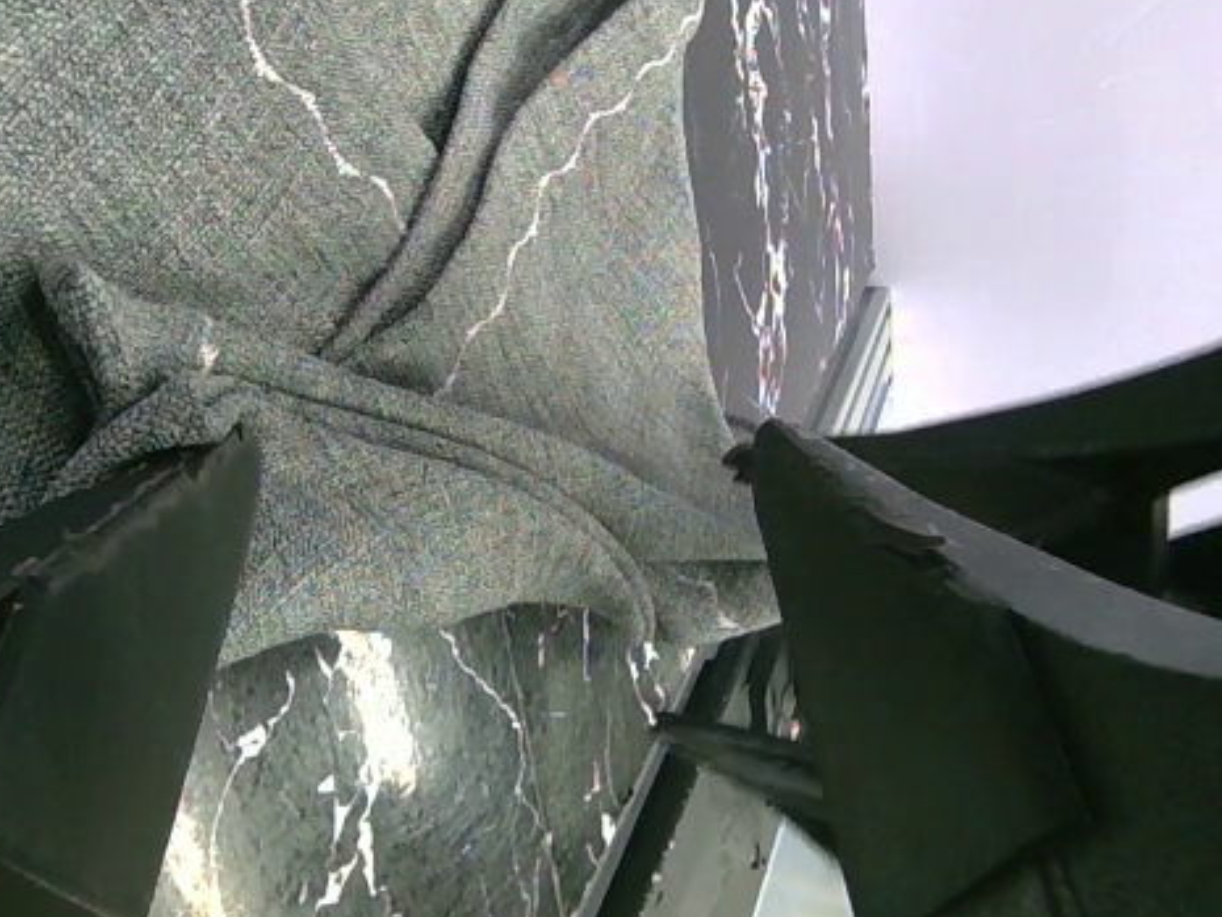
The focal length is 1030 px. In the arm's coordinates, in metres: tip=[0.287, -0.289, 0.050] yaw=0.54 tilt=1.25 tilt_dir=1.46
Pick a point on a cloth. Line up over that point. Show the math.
Cloth: at (258, 6)
Spot straight below the gripper: (332, 430)
Error right in the image ≈ -0.011 m
Error up in the image ≈ 0.065 m
Image right, in the arm's axes = (cos(yaw), sin(yaw)) = (cos(0.54), sin(0.54)) = (0.858, 0.514)
Image up, in the arm's axes = (-sin(yaw), cos(yaw)) = (-0.514, 0.858)
Move = error right · image right + error up · image up = -0.011 · (0.858, 0.514) + 0.065 · (-0.514, 0.858) = (-0.043, 0.050) m
Target = tip + move = (0.287, -0.289) + (-0.043, 0.050) = (0.244, -0.239) m
Distance to move = √((-0.043)² + 0.050²) = 0.066 m
Already lined up (within 0.02 m)? 0.066 ≥ 0.02, so no
